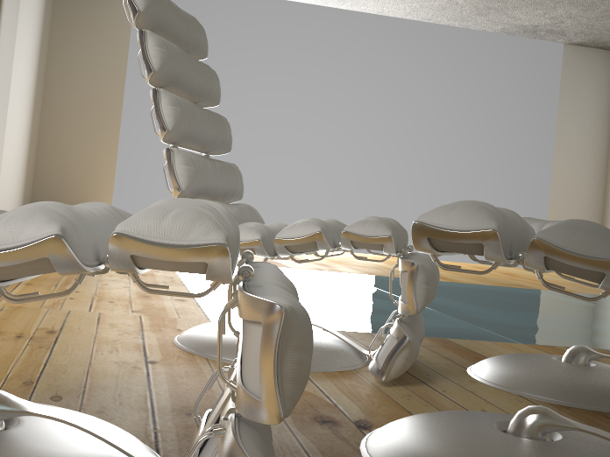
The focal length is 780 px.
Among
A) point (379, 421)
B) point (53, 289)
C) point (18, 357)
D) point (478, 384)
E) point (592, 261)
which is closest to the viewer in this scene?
point (592, 261)

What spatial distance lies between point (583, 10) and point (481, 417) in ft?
21.4

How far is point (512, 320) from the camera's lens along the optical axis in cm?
347

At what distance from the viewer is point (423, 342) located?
2.59 metres

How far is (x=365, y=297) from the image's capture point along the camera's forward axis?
12.5 feet

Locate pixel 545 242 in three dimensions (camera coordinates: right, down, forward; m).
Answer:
(0.32, 0.02, 1.06)

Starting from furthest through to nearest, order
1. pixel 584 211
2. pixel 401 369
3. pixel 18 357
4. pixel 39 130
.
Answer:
pixel 584 211
pixel 39 130
pixel 401 369
pixel 18 357

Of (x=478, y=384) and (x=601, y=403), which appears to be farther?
(x=478, y=384)

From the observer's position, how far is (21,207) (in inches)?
34.1

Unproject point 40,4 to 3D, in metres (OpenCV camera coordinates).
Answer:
(-2.16, -1.83, 6.19)

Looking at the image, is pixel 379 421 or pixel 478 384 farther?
pixel 478 384

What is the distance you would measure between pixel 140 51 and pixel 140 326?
81 centimetres

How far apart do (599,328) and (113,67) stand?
5.26 meters

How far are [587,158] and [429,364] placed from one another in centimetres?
695

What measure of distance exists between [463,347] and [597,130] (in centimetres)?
665

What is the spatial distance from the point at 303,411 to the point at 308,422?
0.08 m

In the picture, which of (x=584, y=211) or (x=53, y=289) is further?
(x=584, y=211)

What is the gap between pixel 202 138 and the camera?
2.20 metres

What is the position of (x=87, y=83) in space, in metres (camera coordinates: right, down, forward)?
(-2.06, -1.37, 7.22)

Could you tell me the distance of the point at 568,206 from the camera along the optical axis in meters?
8.48

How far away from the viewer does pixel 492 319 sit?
3.43 meters

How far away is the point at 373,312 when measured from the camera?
3.25 metres

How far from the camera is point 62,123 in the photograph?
719 cm
